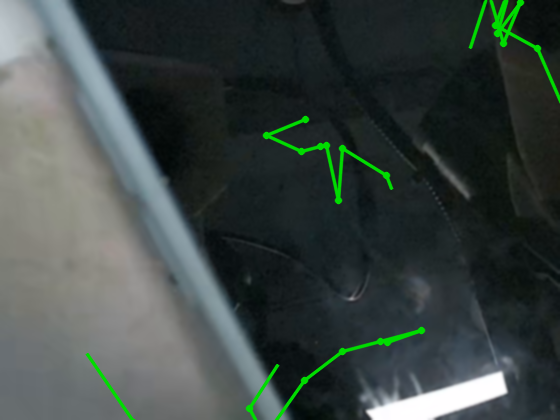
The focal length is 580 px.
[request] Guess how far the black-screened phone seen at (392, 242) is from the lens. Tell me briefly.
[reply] About 8.6 centimeters.
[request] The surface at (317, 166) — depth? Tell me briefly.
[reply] That's 8.3 centimeters.
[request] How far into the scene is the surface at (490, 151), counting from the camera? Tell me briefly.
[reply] About 9.0 centimeters.
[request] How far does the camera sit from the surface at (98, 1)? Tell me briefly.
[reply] Its depth is about 7.6 centimeters.
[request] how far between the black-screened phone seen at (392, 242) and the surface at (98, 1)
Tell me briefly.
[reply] roughly 4.6 centimeters
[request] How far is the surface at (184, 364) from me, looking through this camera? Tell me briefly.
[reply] I'd say 8.2 centimeters.
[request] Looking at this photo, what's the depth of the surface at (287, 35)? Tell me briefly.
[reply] It's roughly 8.2 centimeters from the lens.
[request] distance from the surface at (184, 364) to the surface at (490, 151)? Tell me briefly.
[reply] Roughly 5.4 centimeters.
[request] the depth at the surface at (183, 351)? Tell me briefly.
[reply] Approximately 8.1 centimeters.
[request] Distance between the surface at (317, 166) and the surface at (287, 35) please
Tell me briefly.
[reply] I'd say 1.6 centimeters.
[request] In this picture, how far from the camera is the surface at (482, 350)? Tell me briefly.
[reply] I'd estimate 9.0 centimeters.
